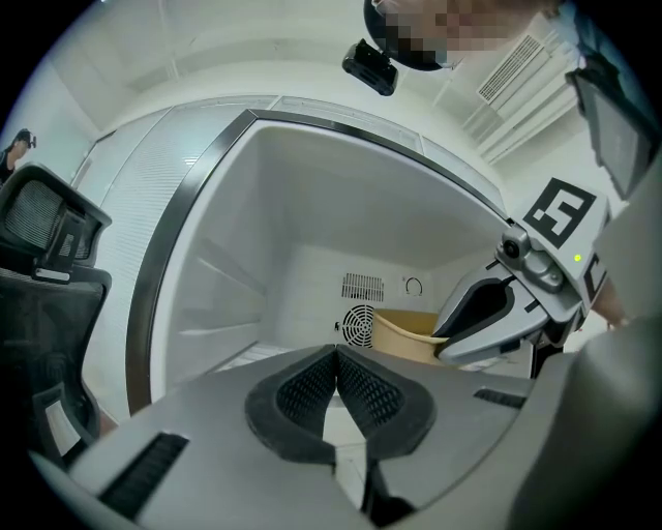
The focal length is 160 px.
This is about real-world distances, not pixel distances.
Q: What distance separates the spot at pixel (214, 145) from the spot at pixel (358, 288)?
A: 29.1 centimetres
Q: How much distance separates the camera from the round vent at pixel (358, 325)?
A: 27.7 centimetres
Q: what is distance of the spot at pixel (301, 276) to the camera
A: 28.3 centimetres
